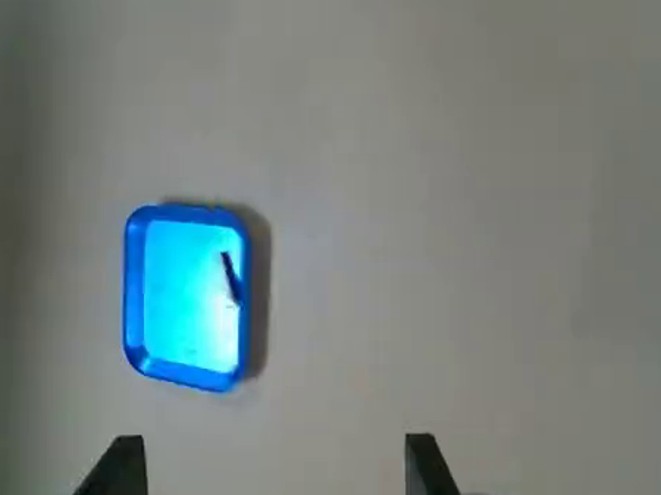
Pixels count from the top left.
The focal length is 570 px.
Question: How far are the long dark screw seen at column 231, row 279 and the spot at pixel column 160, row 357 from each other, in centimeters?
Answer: 7.5

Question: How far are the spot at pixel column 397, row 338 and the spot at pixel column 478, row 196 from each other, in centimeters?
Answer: 8.5

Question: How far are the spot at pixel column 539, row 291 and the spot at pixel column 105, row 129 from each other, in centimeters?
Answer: 27.9

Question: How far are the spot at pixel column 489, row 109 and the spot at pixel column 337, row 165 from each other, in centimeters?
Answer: 8.2

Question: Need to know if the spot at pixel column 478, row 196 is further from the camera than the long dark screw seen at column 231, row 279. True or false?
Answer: False

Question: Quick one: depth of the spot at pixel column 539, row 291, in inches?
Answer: 10.8

